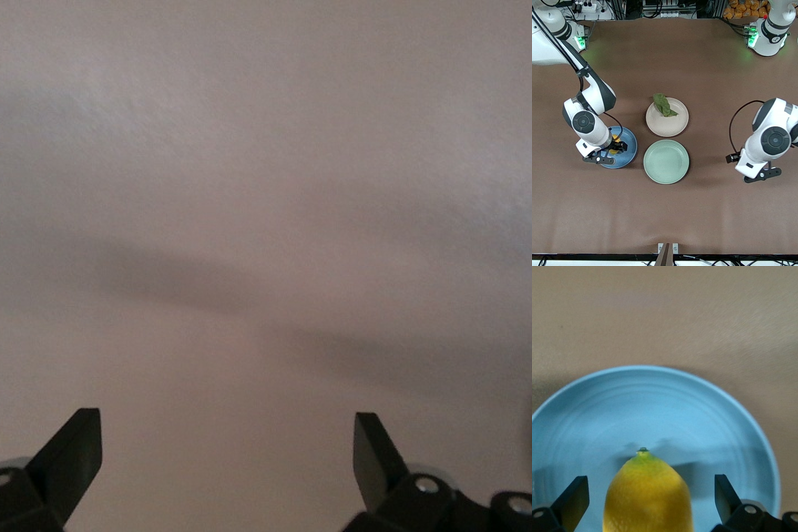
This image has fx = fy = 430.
Question: nearer the camera? the surface at [387, 143] or the surface at [201, 356]
Answer: the surface at [387, 143]

Question: what is distance between the surface at [486, 363] and the bare table at pixel [251, 166]
Answer: 0.196 m

Question: For this photo, is the bare table at pixel [251, 166] or the surface at [172, 505] closer to the camera?
Answer: the bare table at pixel [251, 166]

